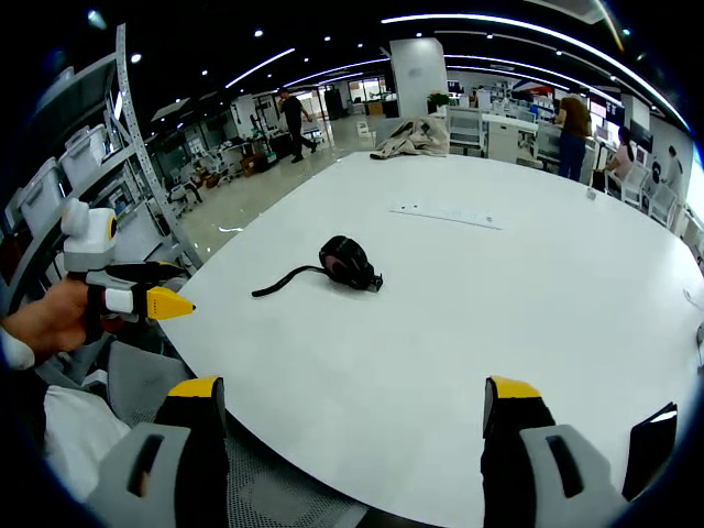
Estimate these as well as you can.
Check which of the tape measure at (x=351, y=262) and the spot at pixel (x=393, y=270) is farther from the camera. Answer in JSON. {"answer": "spot at pixel (x=393, y=270)"}
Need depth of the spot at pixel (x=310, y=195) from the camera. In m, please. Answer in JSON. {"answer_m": 0.785}
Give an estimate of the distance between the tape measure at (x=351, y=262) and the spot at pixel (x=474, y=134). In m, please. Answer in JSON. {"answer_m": 2.976}
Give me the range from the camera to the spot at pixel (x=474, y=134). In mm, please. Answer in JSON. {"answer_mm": 2296}
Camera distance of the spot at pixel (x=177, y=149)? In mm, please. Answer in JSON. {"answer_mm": 3817}
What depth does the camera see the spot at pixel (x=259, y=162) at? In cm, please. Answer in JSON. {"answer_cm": 413.8}
